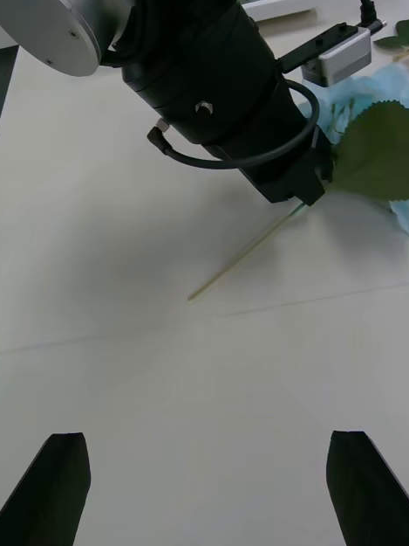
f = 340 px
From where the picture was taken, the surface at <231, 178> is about 39.6 centimeters away.
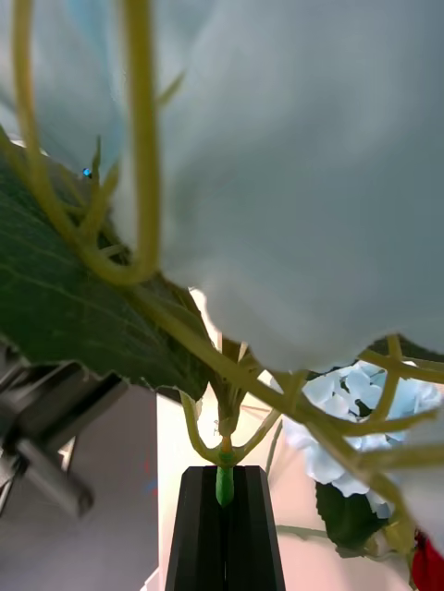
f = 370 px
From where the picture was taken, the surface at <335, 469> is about 28.0 centimeters away.
